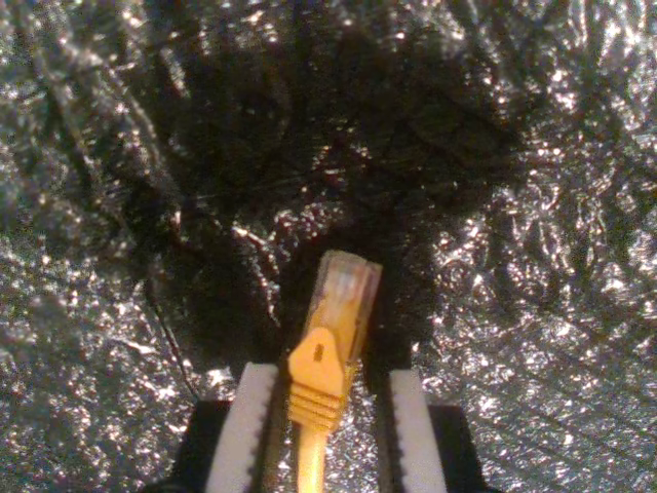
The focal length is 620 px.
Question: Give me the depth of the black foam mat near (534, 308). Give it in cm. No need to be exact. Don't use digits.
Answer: fourteen centimetres

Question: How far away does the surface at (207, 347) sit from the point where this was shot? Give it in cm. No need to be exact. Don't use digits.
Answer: fourteen centimetres

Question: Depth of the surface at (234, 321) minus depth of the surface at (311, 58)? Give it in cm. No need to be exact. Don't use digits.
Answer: three centimetres

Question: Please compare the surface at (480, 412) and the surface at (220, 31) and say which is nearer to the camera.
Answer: the surface at (220, 31)

